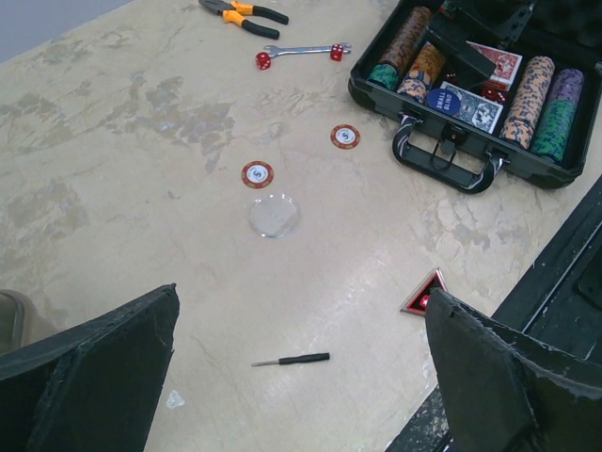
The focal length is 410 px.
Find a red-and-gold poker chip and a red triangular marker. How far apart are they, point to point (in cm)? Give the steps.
Red-and-gold poker chip: pixel (258, 171), depth ≈ 51.4 cm
Red triangular marker: pixel (416, 301), depth ≈ 45.5 cm
Offset across the image ≈ 24.3 cm
Depth offset = 51.4 - 45.5 = 5.9 cm
Total distance = √(offset across the image² + depth offset²) = √(24.3² + 5.9²) = 25.0 cm
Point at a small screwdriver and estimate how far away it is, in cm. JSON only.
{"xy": [322, 357], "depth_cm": 42.0}
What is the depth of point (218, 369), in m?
0.410
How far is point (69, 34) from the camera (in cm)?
59.1
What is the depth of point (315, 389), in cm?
40.9
